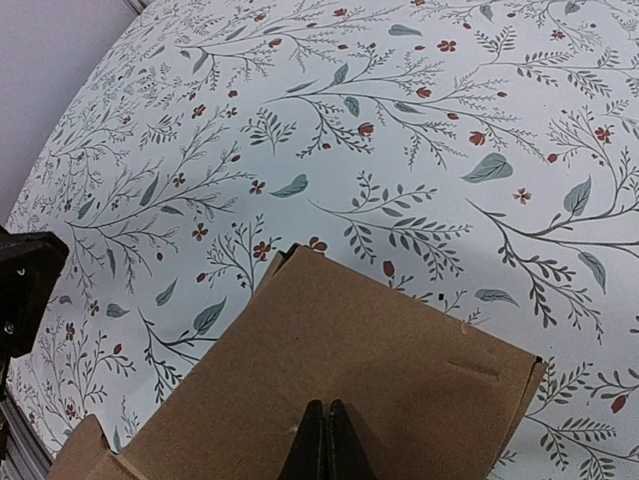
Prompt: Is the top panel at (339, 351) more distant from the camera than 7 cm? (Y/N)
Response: Y

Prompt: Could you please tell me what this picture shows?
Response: It shows a brown cardboard box resting on a pale cloth with a floral pattern, with dark gripper parts visible at the edges of the view.

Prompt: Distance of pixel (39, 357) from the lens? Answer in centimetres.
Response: 26.4 cm

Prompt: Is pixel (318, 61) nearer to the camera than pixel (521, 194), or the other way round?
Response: pixel (521, 194)

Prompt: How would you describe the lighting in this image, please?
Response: The lighting is soft and rather dim, with no harsh shadows.

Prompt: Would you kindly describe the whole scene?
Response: A pale cloth printed with leafy sprigs and small reddish flowers covers most of the view. A plain brown cardboard box sits on it in the lower part of the photo, turned at an angle. Dark pointed gripper tips reach in from the bottom edge, and another black part shows at the left.

